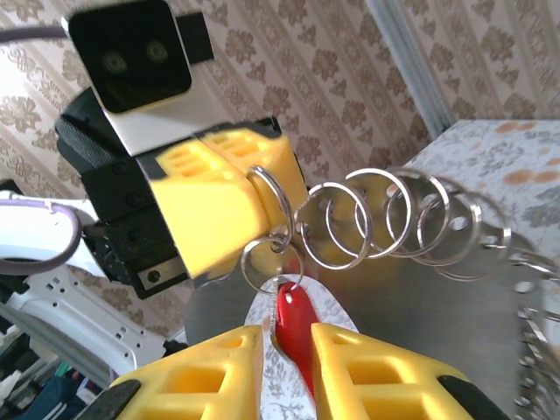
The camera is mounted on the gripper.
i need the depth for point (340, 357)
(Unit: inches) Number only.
2.8

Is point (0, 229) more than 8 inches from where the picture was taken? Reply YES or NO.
YES.

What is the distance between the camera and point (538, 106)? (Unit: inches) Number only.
24.8

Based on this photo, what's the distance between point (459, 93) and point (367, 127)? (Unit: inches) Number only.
8.5

